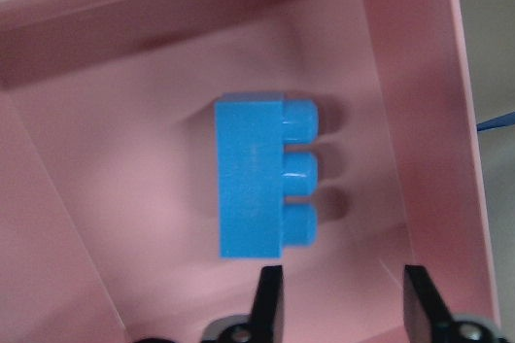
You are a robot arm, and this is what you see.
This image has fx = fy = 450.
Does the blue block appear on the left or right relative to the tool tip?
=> Left
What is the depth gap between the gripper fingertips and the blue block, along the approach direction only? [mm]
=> About 110mm
